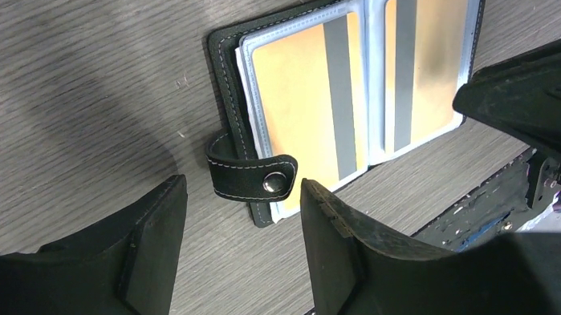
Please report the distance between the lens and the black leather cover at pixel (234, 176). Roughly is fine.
approximately 14 centimeters

